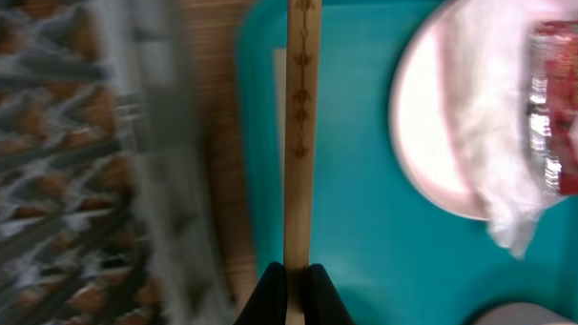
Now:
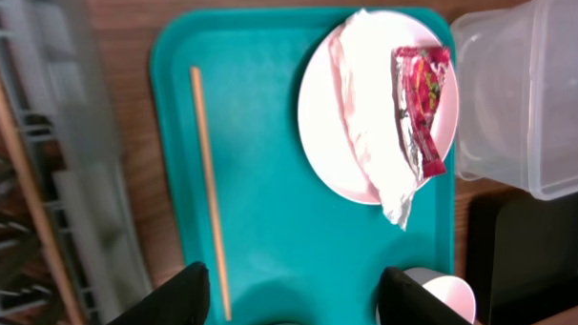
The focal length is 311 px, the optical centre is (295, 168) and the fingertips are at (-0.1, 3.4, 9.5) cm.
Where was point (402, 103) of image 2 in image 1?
[534, 95]
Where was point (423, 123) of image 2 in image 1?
[564, 123]
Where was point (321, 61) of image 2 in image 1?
[426, 42]
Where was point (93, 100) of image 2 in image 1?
[178, 81]
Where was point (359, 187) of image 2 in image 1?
[461, 197]
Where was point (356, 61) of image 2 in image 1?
[475, 41]
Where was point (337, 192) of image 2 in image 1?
[432, 200]
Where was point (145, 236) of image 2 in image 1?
[222, 222]
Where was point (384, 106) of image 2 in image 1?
[508, 98]
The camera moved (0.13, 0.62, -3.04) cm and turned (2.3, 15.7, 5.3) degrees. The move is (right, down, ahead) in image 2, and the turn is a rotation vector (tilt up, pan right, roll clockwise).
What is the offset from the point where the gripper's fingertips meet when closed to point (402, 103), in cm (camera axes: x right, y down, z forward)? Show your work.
Same point in image 1: (534, 95)
Lens distortion: small, but the point shifts too little to triangulate reliably
Depth by eye ≈ 30.7 cm
Right of the camera = (x - centre x) * depth / focal length = (402 - 295) * 30.7 / 311 = 10.6 cm
Down from the camera = (y - centre y) * depth / focal length = (103 - 168) * 30.7 / 311 = -6.4 cm
From the fingertips = (right, down, depth) - fingertips = (10.6, -6.4, 30.7) - (-0.1, 3.4, 9.5) = (10.7, -9.8, 21.2) cm
Would closing now pinch that exact spot? no
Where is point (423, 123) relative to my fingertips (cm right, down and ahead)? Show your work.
Same point in image 1: (564, 123)
Lens distortion: small, but the point shifts too little to triangulate reliably
Depth by eye ≈ 31.4 cm
Right of the camera = (x - centre x) * depth / focal length = (423 - 295) * 31.4 / 311 = 12.9 cm
Down from the camera = (y - centre y) * depth / focal length = (123 - 168) * 31.4 / 311 = -4.5 cm
From the fingertips = (right, down, depth) - fingertips = (12.9, -4.5, 31.4) - (-0.1, 3.4, 9.5) = (13.0, -7.9, 21.9) cm
Would closing now pinch that exact spot? no
